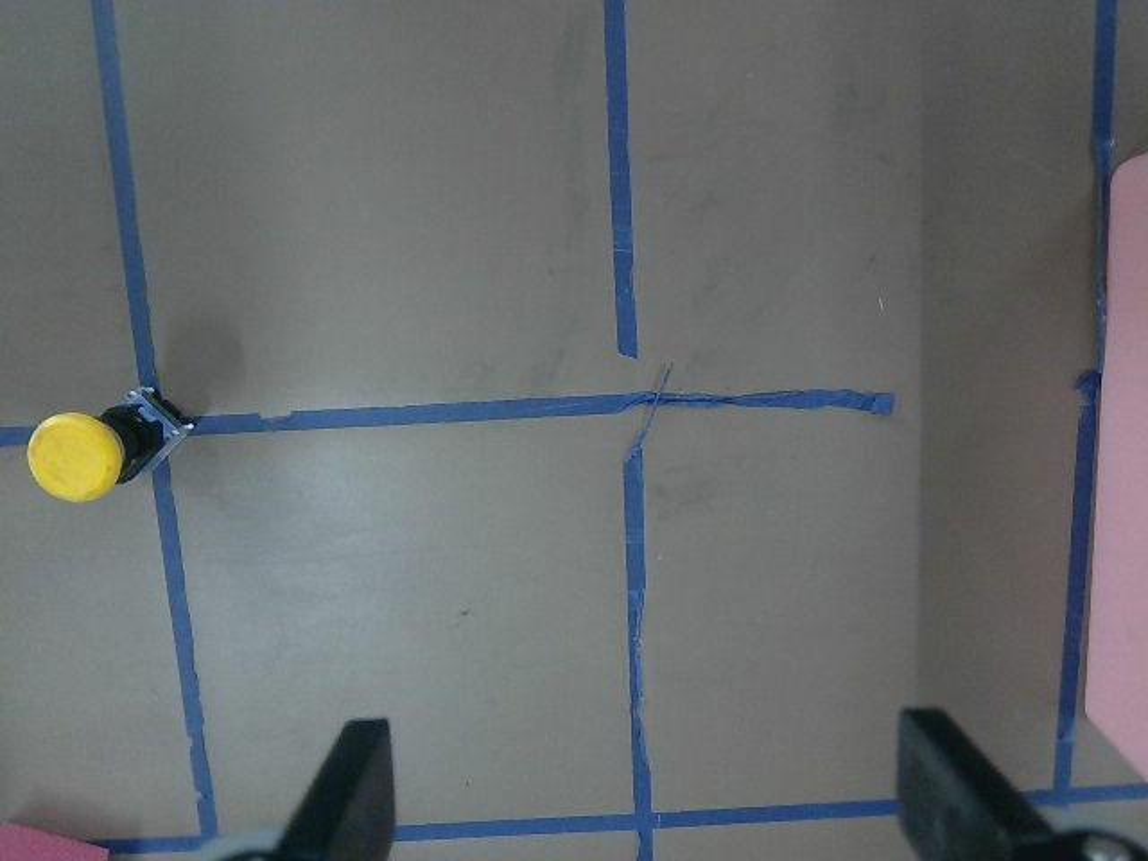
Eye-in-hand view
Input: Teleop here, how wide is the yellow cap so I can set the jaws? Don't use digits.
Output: Thirty-seven millimetres
